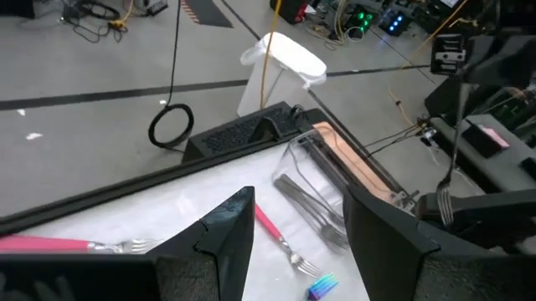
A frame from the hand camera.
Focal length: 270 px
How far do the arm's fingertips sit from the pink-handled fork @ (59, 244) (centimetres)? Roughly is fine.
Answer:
roughly 40 cm
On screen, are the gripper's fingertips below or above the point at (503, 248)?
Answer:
above
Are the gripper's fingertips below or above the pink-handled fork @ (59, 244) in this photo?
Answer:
above
